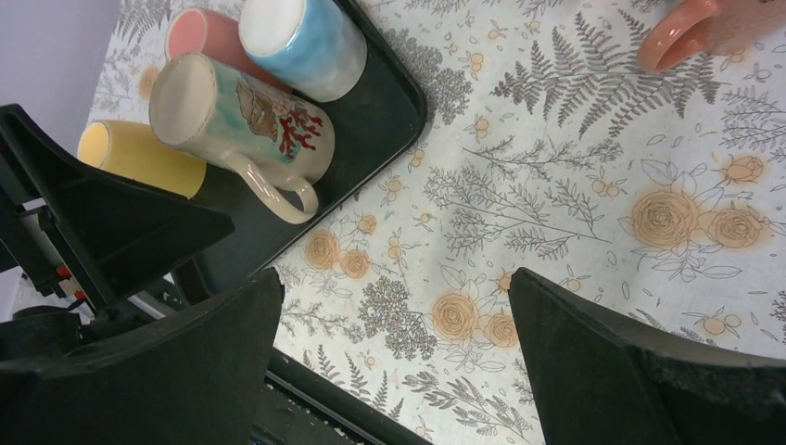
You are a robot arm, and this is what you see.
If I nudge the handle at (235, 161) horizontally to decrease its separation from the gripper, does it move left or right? Right.
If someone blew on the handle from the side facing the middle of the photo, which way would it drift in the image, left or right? Left.
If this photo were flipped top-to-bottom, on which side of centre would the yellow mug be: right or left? Left.
